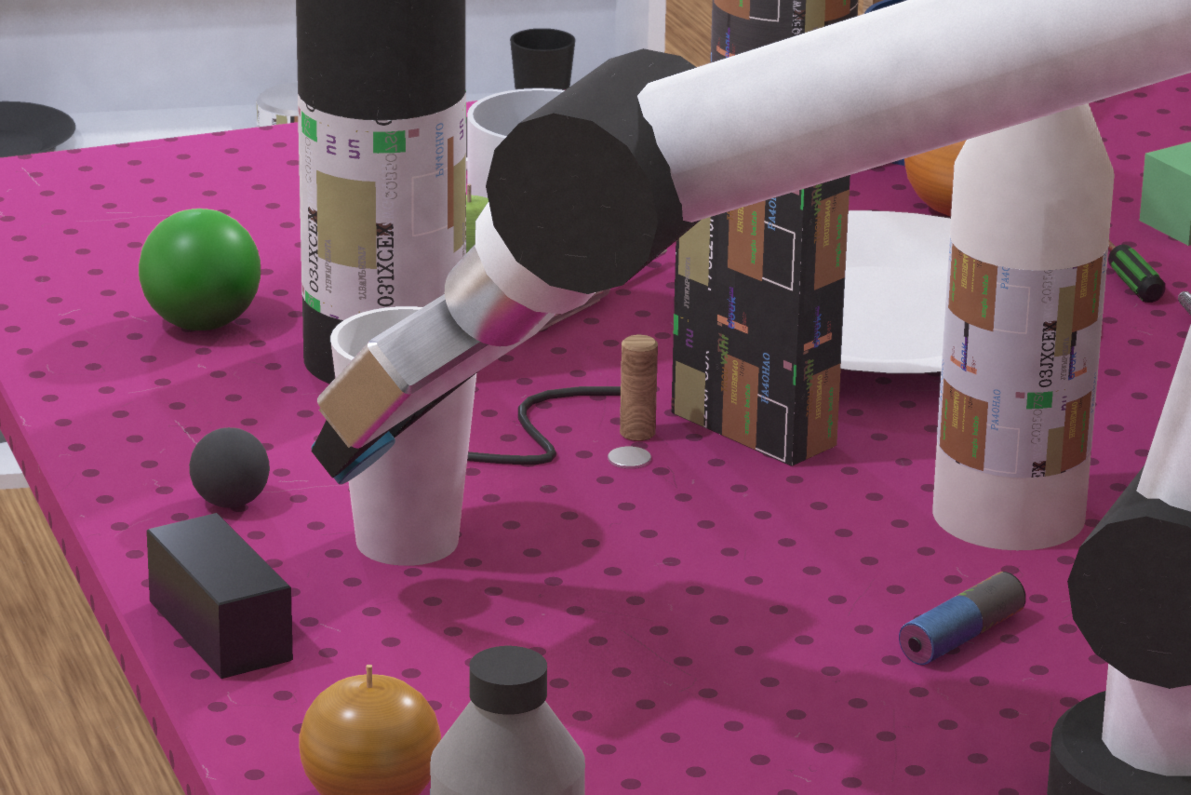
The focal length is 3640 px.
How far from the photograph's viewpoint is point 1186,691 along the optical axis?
59.58 inches

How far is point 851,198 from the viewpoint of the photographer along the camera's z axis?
7.158 ft

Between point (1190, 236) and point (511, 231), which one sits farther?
point (1190, 236)

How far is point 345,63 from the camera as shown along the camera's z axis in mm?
1854

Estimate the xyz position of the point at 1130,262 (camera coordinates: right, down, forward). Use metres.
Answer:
(0.303, -0.076, 2.062)

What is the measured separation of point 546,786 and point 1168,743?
0.954 ft

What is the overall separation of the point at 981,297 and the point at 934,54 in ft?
1.088

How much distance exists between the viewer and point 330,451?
5.438 ft

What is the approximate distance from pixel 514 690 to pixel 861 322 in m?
0.671

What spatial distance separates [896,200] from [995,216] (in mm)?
468

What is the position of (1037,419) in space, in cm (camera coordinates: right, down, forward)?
(21.3, 1.1, 175.3)

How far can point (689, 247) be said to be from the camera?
1866mm

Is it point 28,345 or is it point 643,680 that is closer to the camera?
point 643,680

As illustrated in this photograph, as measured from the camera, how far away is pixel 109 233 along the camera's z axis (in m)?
2.118

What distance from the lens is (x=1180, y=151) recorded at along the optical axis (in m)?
2.144

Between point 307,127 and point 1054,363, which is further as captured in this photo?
point 307,127

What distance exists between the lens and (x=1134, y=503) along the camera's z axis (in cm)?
149.3
